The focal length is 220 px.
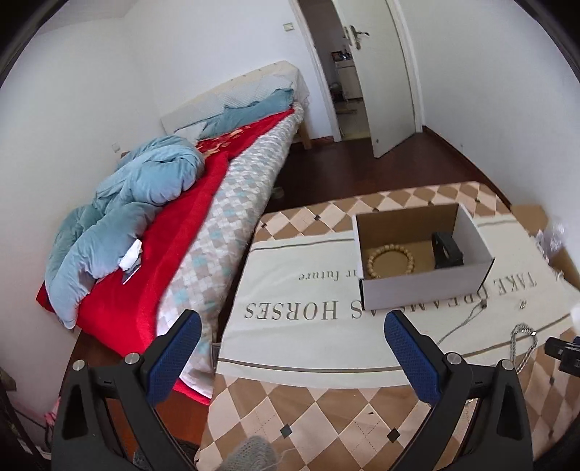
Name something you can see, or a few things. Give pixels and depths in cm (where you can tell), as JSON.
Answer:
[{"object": "wooden bead bracelet", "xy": [390, 261]}, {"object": "table", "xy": [308, 417], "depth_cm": 19.7}]

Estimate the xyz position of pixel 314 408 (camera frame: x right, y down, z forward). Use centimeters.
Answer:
(2.6, 18.5, 20.3)

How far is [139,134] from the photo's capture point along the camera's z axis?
1.68 meters

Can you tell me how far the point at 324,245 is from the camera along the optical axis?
39.3 cm

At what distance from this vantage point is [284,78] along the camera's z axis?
1.54 metres

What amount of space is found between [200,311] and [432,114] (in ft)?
7.17

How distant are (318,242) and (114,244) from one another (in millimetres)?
544

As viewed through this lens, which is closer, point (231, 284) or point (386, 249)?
point (386, 249)

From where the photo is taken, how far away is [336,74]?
3.62 metres

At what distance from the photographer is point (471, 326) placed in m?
0.20

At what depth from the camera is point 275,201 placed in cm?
148.0

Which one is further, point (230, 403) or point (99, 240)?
point (99, 240)

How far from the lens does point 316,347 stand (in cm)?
26.2

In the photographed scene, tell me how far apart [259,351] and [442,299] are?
260 millimetres

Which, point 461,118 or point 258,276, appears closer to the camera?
point 258,276

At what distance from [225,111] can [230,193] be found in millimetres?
1668

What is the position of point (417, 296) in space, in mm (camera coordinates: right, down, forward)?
(159, 64, 244)

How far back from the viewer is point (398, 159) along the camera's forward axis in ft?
4.77
